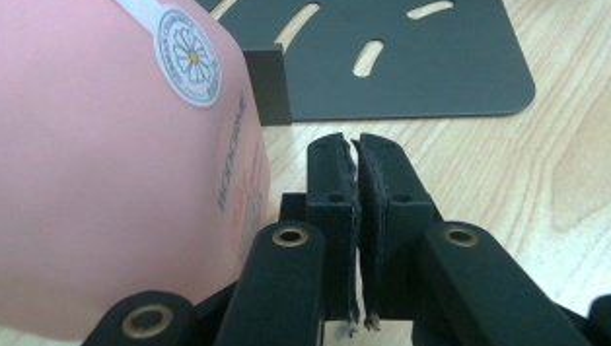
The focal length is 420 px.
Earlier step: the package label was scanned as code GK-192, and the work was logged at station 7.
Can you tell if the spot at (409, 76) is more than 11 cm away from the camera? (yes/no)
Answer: Yes
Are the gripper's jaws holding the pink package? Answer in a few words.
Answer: No, they're not holding it.
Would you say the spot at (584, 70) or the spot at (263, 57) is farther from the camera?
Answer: The spot at (584, 70)
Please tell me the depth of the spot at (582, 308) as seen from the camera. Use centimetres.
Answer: 12.8 cm
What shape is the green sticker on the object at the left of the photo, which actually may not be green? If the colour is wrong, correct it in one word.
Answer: White
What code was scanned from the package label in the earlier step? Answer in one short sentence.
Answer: The scanned code was GK-192.
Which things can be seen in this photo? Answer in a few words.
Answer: Pink package, round sticker, dark slotted plate, black gripper, wooden surface
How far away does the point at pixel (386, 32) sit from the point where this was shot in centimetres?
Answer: 19.4 cm
